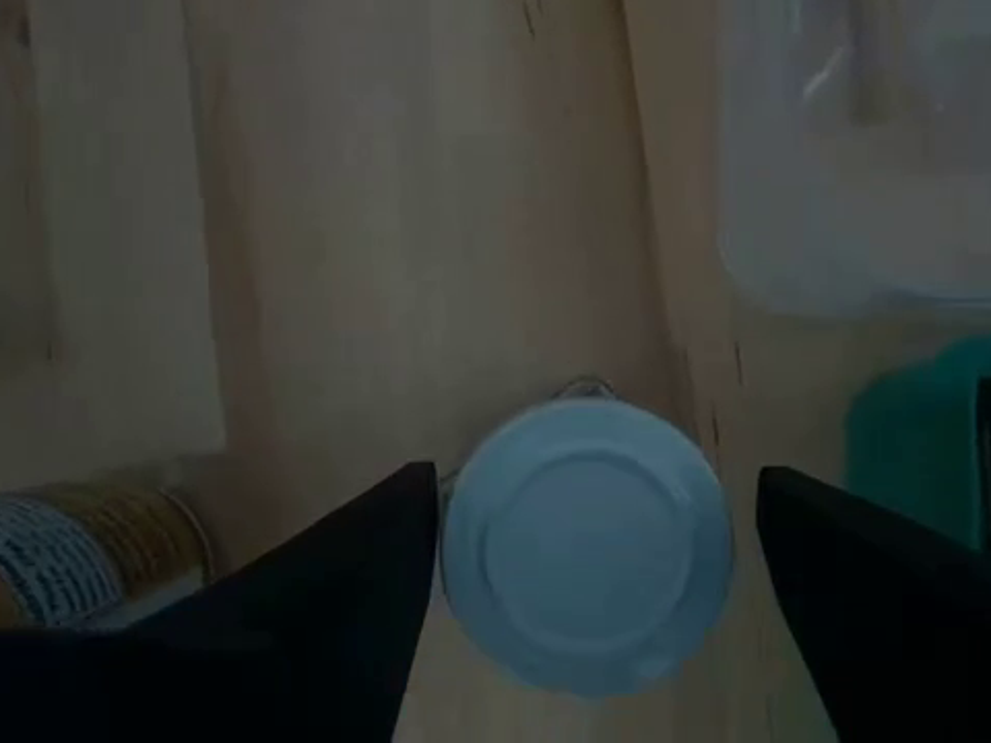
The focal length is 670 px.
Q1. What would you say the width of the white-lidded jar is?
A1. 4.2 cm

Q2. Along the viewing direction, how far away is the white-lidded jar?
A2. 9.4 cm

